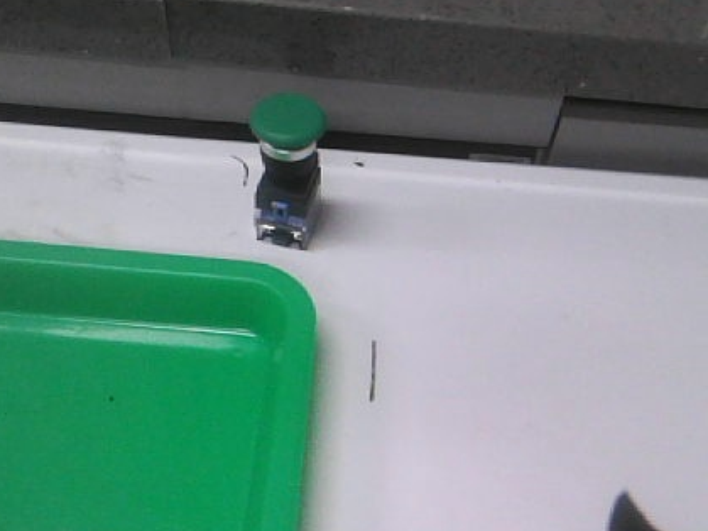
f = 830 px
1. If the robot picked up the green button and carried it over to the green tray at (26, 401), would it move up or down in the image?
Down.
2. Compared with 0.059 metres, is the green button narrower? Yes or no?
Yes.
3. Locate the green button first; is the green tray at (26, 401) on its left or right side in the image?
Left.
